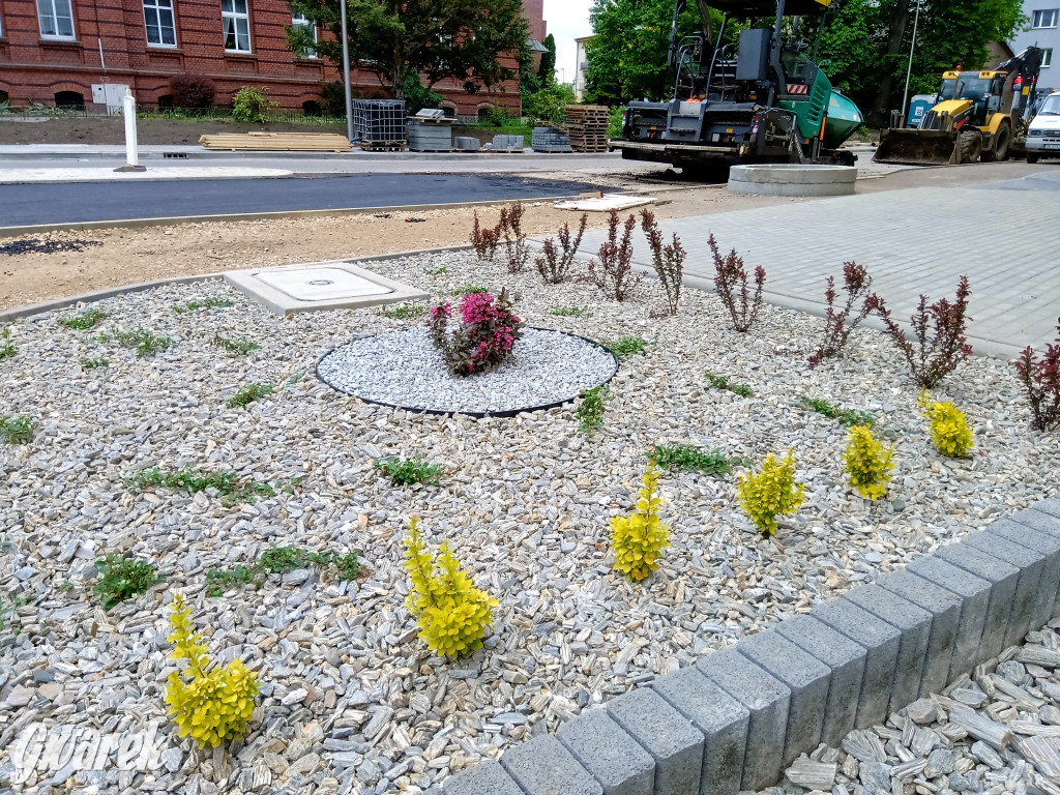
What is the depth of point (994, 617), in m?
2.756
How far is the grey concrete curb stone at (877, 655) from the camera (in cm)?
245.5
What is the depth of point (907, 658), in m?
2.525
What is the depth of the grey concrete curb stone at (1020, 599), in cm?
283.8
